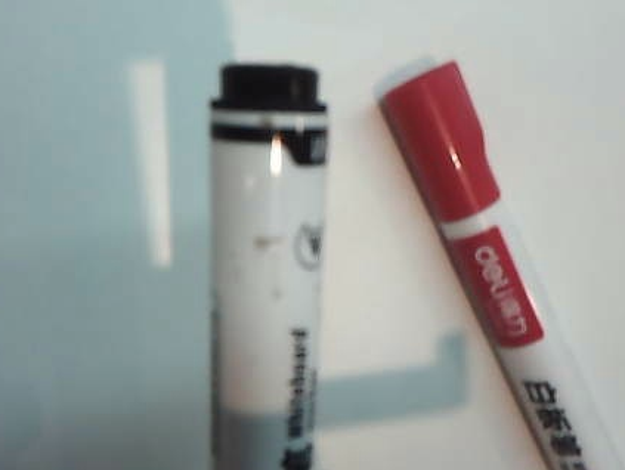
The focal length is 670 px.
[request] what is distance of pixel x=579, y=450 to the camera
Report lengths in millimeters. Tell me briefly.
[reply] Roughly 156 mm from the viewpoint.
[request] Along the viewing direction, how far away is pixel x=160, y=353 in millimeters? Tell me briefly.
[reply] Maybe 142 mm.
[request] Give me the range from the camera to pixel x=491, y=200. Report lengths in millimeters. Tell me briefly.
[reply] 144 mm from the camera.
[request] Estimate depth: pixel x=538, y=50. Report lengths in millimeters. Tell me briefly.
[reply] I'd say 158 mm.
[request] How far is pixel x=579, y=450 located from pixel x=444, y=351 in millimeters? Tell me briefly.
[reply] That's roughly 39 mm.
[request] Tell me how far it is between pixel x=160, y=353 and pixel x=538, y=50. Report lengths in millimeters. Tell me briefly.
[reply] Around 110 mm, point to point.
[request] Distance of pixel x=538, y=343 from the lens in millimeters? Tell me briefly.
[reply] 150 mm.
